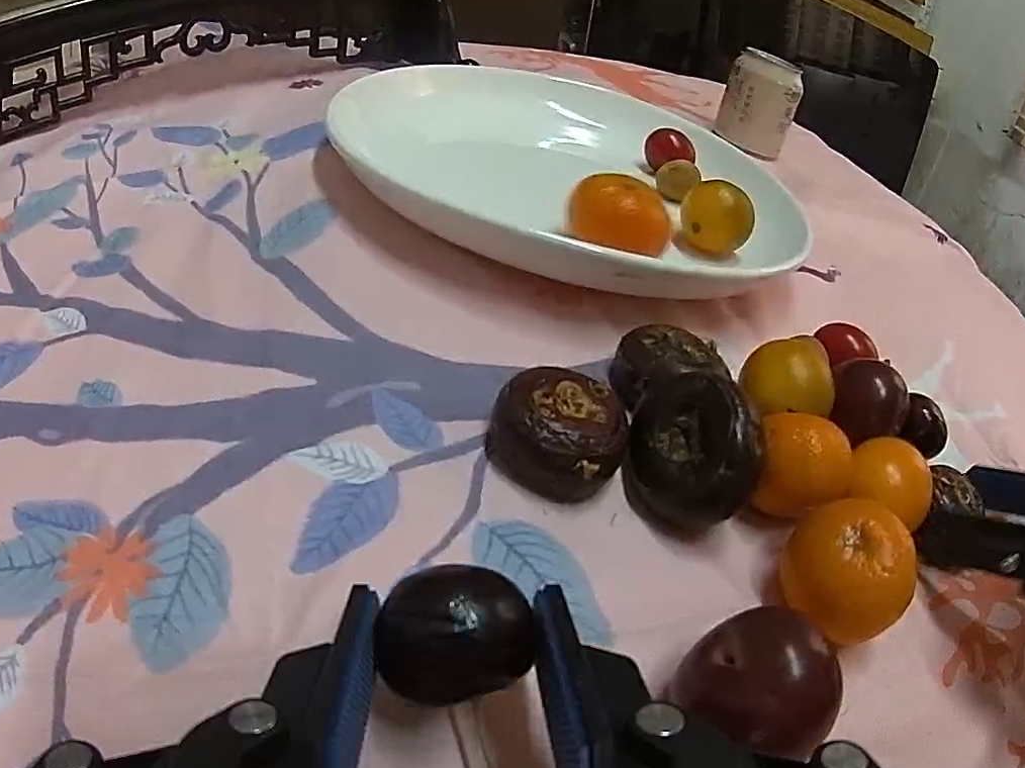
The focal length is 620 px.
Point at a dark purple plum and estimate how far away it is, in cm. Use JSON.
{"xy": [455, 649], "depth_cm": 10.7}
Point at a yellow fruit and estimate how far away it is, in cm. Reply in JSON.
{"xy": [718, 216], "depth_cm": 26.5}
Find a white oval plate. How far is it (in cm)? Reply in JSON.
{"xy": [453, 145], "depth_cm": 31.9}
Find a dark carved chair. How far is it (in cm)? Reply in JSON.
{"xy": [190, 43], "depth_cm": 34.2}
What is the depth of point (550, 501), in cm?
17.2
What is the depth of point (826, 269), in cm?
31.3
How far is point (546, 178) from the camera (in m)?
0.308
